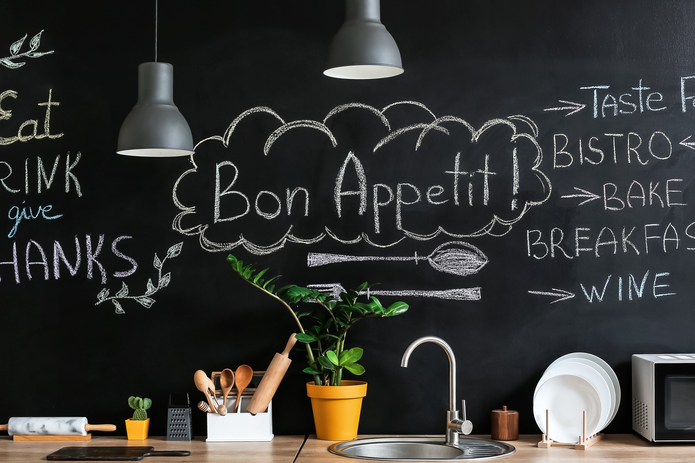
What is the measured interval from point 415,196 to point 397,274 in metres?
0.30

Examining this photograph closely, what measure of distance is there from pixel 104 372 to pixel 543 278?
166cm

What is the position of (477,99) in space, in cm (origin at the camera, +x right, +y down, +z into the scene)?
(49, -49, 266)

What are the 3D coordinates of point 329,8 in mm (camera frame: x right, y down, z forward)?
(-67, -847, 2706)

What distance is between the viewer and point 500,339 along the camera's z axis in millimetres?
2615

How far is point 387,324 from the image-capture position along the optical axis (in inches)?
104

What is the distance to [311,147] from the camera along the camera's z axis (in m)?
2.67

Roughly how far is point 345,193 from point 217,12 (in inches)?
33.4

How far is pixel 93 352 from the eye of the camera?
2.66 metres

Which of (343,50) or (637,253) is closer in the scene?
(343,50)

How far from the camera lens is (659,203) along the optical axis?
2.62 metres

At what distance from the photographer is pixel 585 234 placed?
2.62m

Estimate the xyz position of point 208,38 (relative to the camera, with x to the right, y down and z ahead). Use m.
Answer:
(-0.53, -0.74, 2.71)

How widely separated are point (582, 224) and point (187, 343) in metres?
1.52

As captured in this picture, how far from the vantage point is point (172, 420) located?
2.49 meters

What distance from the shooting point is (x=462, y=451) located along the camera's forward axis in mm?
2327

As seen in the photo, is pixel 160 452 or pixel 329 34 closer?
pixel 160 452

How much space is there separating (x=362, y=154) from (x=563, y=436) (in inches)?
47.7

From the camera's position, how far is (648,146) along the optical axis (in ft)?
8.65

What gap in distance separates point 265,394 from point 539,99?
4.79 feet
